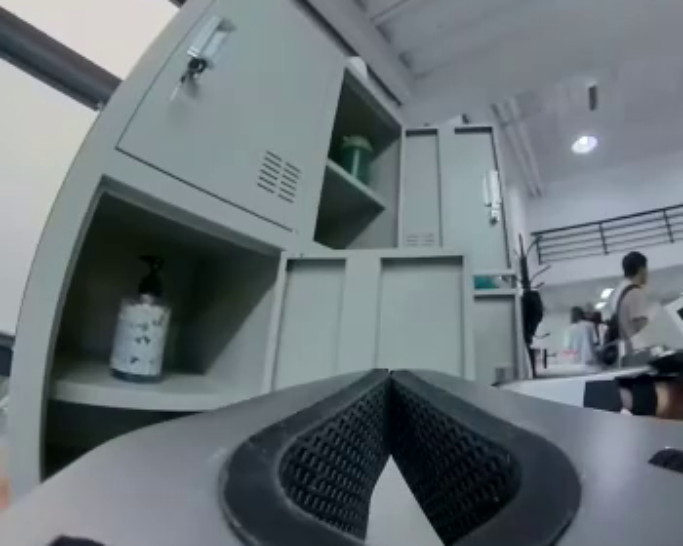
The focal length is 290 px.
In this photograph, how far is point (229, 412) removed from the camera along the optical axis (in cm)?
8.6

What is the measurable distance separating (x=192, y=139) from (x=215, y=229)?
11.3 cm

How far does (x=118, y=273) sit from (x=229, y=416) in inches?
20.09

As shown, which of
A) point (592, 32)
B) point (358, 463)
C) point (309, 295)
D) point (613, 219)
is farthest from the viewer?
point (613, 219)

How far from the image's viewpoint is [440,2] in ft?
3.583

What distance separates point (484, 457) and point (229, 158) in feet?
1.304

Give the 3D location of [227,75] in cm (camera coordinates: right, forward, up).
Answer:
(-17.0, 35.3, 27.2)

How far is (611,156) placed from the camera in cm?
383.7

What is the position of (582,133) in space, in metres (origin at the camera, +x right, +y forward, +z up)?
(4.045, 3.637, 2.268)

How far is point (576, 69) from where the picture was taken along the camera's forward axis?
1.081 meters

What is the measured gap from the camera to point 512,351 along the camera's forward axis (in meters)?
0.518

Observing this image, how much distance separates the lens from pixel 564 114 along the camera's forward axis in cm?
341.0

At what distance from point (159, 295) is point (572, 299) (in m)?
6.274

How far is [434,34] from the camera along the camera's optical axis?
128.3 cm

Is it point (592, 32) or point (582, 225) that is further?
point (582, 225)

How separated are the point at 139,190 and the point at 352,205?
523 mm

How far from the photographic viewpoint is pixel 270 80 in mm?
408

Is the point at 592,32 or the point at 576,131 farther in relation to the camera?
the point at 576,131

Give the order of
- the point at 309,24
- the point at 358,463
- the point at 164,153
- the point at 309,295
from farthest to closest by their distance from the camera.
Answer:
the point at 309,24 → the point at 309,295 → the point at 164,153 → the point at 358,463

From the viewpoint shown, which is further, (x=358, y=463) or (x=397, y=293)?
(x=397, y=293)

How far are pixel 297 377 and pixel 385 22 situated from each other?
5.824 ft

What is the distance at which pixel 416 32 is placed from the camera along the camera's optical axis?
129.2cm

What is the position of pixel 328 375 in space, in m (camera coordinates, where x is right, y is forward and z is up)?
(-0.017, 0.362, -0.126)
